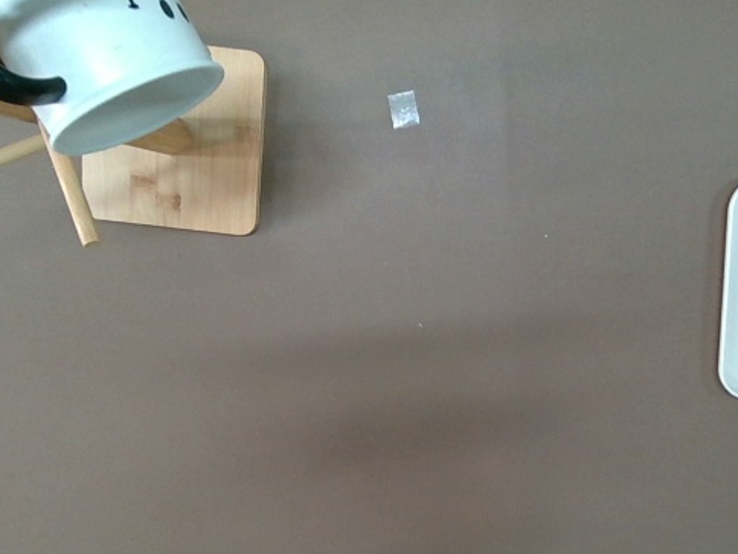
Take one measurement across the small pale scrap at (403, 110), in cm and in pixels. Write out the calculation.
Physical span ≈ 3.2 cm
Opposite edges: (400, 91), (407, 127)
Span in pixels = √((407 - 400)² + (127 - 91)²) = 37 px
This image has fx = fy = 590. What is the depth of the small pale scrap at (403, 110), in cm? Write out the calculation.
Distance = focal length · physical span / span in pixels = 590 · 3.2 / 37 = 51.0 cm
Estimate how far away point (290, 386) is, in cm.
58.7
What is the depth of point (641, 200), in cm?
54.6
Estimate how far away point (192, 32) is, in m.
0.29
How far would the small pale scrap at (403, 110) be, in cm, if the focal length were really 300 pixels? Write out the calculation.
Distance = focal length · physical span / span in pixels = 300 · 3.2 / 37 = 25.9 cm
